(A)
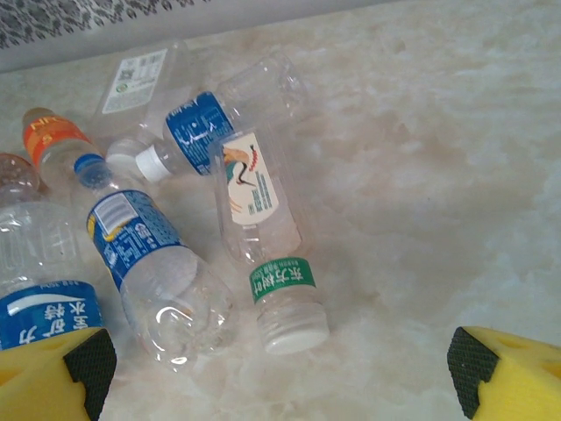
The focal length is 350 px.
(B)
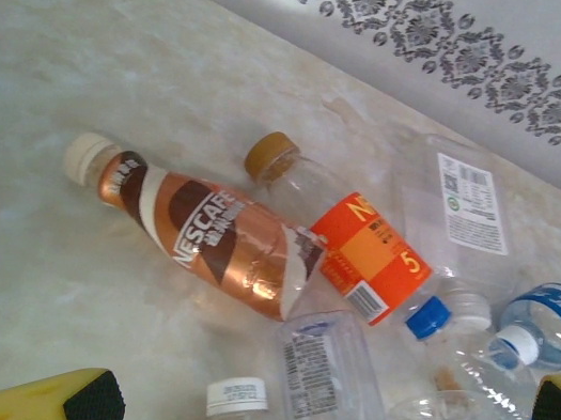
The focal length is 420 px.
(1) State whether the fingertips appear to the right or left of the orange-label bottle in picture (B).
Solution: Left
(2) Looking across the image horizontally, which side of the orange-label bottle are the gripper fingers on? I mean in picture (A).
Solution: Right
